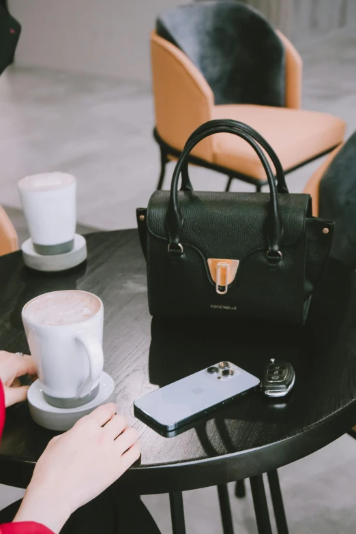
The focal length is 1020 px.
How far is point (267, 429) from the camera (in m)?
1.095
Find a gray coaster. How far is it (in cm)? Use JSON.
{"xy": [67, 414], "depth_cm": 108.8}
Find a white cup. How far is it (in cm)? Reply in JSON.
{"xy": [67, 345], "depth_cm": 105.6}
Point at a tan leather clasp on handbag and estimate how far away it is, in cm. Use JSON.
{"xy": [222, 273], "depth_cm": 128.9}
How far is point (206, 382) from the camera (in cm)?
116.4
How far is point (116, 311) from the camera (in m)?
1.363
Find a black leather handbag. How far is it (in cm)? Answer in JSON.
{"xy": [232, 244], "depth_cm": 127.8}
